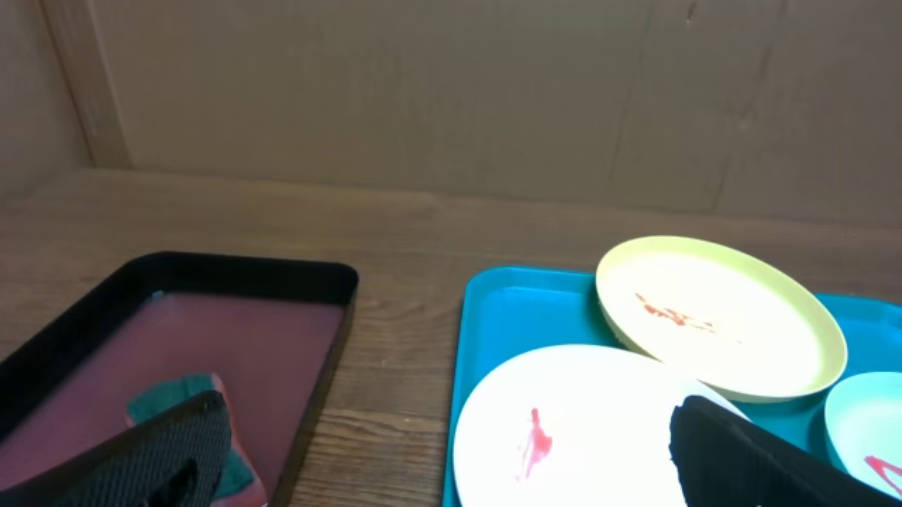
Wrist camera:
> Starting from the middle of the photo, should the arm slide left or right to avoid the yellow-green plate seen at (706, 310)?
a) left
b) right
a) left
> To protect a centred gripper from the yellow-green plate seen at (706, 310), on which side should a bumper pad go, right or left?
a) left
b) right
b) right
